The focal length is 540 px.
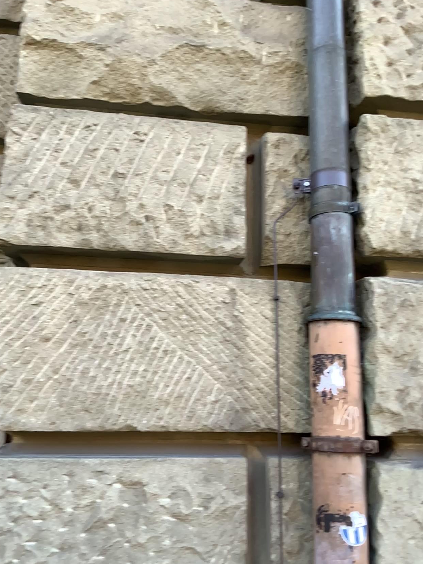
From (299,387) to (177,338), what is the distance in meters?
0.38

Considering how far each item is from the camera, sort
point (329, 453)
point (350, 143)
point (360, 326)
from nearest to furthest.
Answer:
point (329, 453)
point (360, 326)
point (350, 143)

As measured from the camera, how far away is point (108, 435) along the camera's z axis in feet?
5.00

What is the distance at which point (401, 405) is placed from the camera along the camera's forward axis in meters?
1.46

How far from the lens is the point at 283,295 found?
1.61 meters

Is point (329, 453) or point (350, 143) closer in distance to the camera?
point (329, 453)

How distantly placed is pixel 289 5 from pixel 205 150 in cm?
73

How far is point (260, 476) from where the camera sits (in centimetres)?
154

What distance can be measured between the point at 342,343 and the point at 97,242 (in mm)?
746

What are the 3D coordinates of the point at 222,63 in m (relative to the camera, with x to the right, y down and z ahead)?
(0.04, -0.73, 1.79)

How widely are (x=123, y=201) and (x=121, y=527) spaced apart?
0.89m

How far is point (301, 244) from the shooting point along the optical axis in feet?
5.49

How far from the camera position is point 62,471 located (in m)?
1.40

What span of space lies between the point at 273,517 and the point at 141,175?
104cm

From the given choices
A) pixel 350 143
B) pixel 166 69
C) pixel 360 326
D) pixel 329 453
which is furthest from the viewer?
pixel 166 69

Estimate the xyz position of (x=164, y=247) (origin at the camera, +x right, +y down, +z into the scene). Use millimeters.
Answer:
(-139, -102, 1581)

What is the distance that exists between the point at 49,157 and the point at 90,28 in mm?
480

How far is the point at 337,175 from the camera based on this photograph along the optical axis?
1.58 m

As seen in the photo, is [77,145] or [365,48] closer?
[77,145]

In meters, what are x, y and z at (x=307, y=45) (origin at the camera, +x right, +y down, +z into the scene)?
(0.32, -0.80, 1.81)

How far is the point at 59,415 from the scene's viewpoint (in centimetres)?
145

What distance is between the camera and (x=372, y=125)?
5.37 ft
